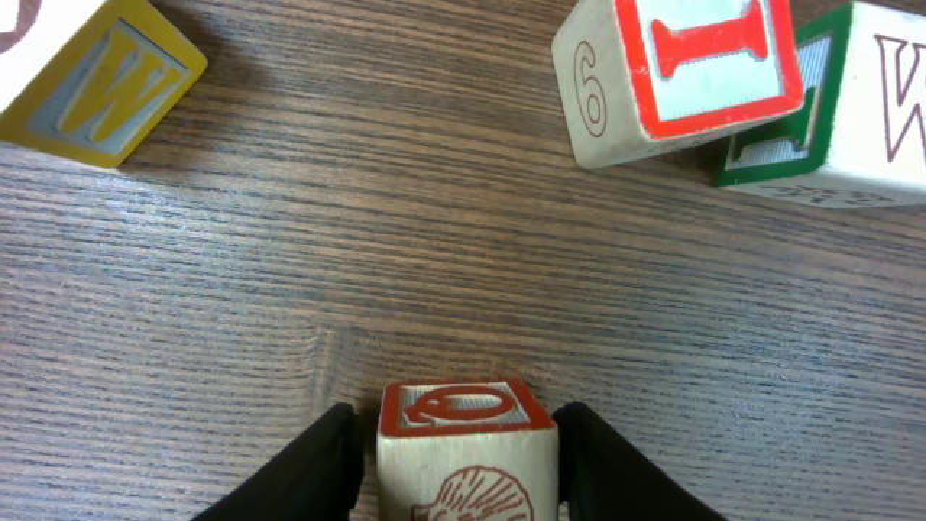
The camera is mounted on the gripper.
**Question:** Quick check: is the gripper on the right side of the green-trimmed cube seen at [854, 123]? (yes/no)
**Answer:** no

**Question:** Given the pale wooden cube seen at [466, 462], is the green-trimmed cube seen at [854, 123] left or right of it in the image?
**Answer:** right

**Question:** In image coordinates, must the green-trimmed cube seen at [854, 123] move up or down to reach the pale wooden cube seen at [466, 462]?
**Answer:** down

